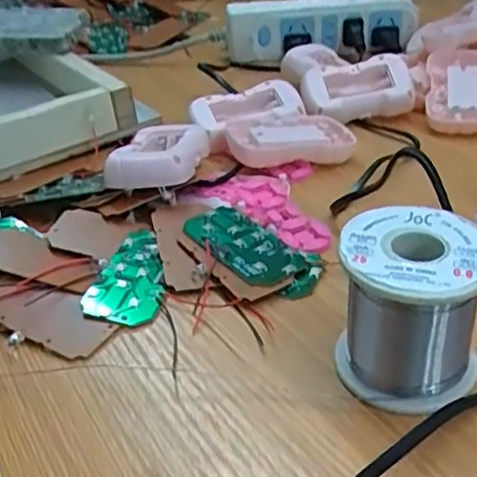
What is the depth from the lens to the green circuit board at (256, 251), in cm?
35.7
